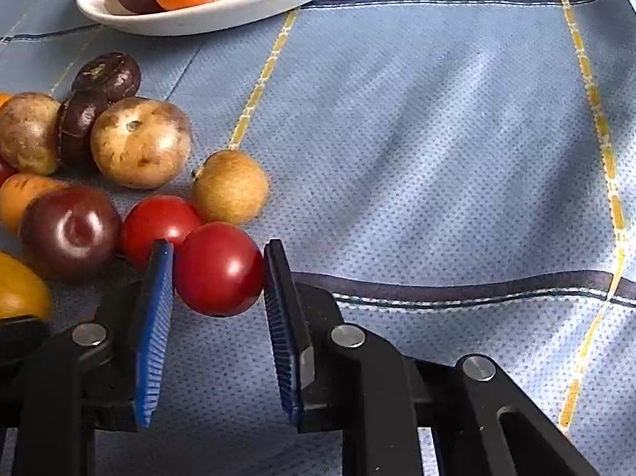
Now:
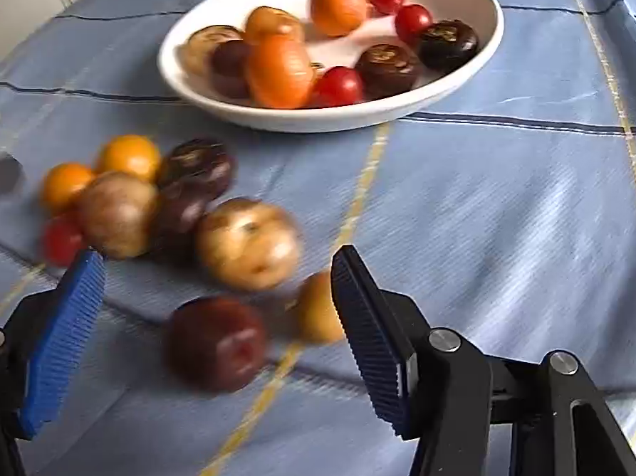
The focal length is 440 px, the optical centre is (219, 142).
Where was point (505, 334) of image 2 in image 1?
[419, 213]
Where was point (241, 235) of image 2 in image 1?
[127, 132]
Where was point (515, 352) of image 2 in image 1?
[432, 233]
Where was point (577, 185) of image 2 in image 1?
[503, 54]
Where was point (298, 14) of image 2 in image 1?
out of view
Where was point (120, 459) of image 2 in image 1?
hidden
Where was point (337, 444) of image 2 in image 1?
[227, 339]
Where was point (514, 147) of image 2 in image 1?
[430, 22]
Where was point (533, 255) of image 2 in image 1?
[449, 127]
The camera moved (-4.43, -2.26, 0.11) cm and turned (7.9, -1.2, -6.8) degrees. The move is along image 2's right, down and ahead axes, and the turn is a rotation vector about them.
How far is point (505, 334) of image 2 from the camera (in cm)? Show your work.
In image 1: (419, 213)
Lens distortion: too large to triangulate
Depth by eye: about 13.0 cm
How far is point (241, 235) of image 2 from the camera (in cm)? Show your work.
In image 1: (127, 132)
Lens distortion: small
Corrected for the turn = (127, 132) rotated by (-7.9, 1.2, 6.8) degrees = (134, 182)
Shift in x = 134 - 241 = -107 px
Pixels from centre = 134 - 219 = -85 px
Depth = (focal length * move right - pixels from centre * move ahead) / shift = (440 * (-4.43) - (-85) * 0.11) / (-107) = (-1949.2 - (-9.35)) / (-107) = -1939.85 / (-107) = 18.1 cm
